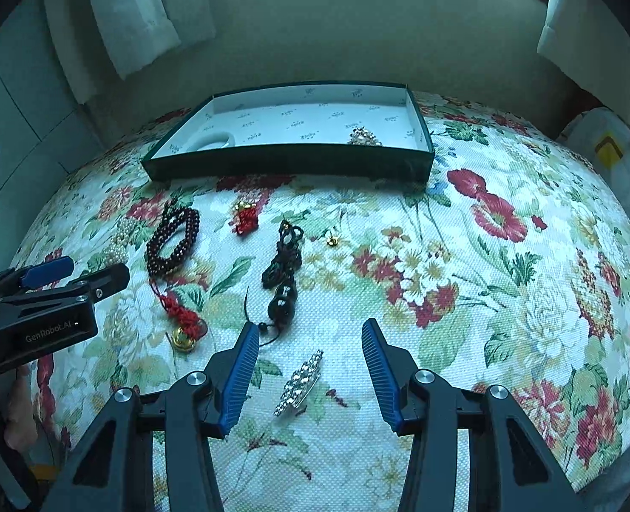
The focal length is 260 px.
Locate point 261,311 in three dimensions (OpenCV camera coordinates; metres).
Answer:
(-0.035, 0.037, 0.167)

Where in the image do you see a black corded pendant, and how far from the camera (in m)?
(285, 272), 0.176 m

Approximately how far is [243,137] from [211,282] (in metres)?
0.22

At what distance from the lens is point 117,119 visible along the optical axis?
0.57 metres

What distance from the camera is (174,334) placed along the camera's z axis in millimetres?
156

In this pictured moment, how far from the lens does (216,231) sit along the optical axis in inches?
8.48

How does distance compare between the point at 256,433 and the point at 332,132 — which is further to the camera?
the point at 332,132

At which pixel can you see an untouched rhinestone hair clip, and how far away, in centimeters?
(300, 382), 13.2 centimeters

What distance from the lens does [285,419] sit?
125mm

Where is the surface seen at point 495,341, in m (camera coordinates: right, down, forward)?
(0.120, 0.056, 0.136)

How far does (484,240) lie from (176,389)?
0.23m

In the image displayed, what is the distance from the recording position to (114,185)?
1.005 ft

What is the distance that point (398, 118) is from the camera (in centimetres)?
30.9

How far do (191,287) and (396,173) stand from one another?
0.663 ft

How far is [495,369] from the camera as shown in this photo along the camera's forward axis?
0.12 meters

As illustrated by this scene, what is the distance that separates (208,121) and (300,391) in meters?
0.42

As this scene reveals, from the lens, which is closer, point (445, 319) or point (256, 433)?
point (256, 433)

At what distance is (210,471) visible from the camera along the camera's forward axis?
4.2 centimetres

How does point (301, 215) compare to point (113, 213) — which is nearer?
point (301, 215)
